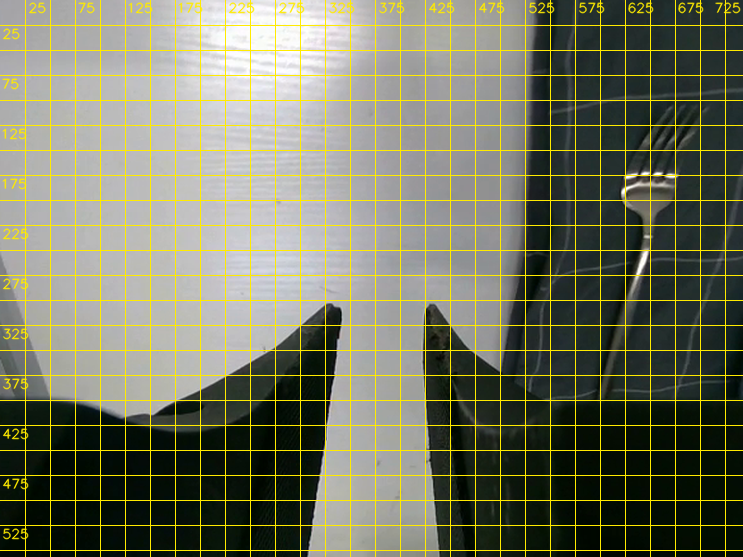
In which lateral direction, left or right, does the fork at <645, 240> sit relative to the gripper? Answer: right
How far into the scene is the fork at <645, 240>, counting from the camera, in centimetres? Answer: about 25.5 centimeters
